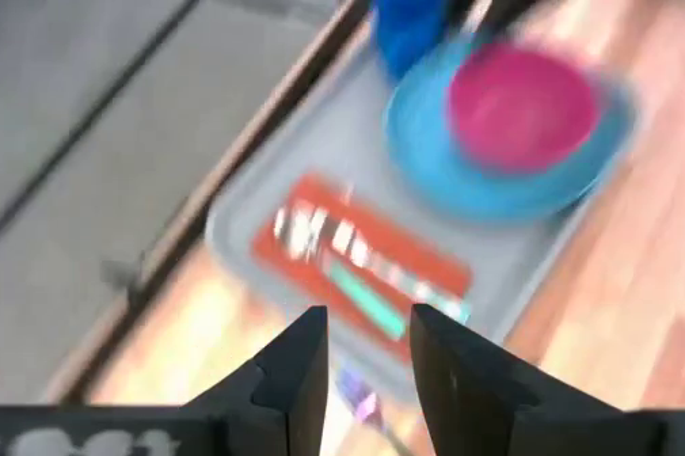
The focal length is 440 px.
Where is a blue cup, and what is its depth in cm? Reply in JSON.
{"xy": [411, 29], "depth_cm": 52.0}
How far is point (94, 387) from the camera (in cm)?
49.8
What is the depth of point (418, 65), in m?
0.554
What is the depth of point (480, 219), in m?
0.486
